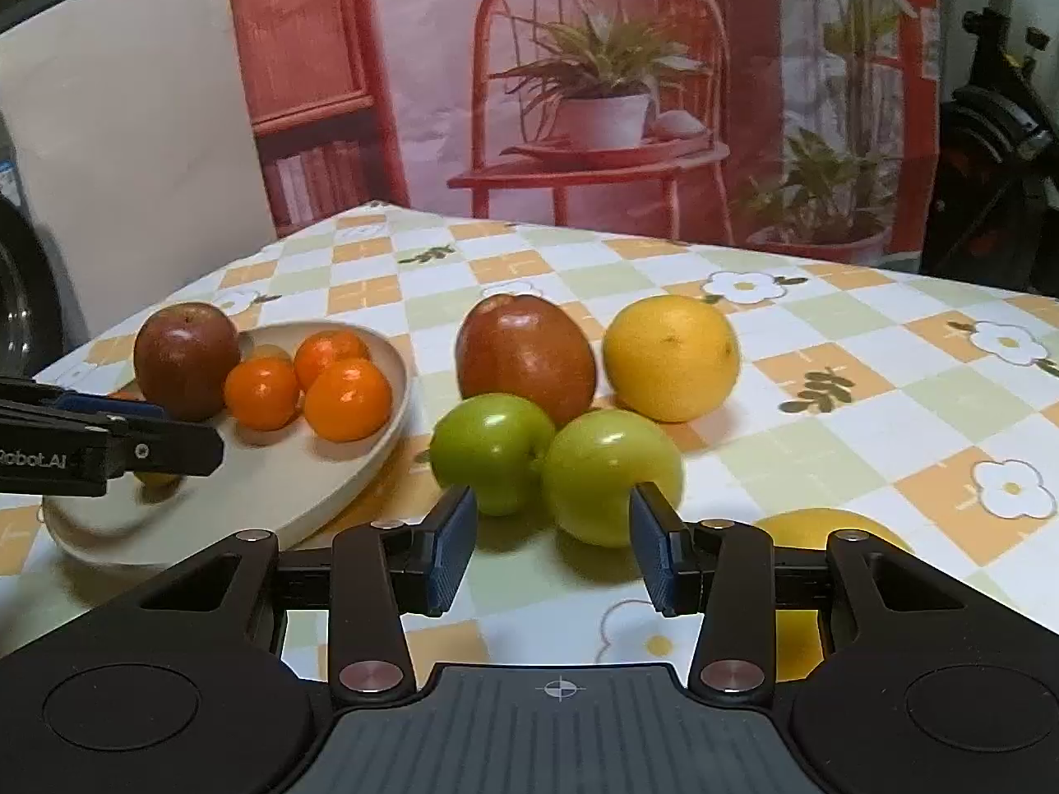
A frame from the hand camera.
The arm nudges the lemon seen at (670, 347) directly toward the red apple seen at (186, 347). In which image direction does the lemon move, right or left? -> left
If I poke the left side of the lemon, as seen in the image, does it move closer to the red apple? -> no
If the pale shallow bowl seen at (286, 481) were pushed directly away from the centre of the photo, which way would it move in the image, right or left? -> left
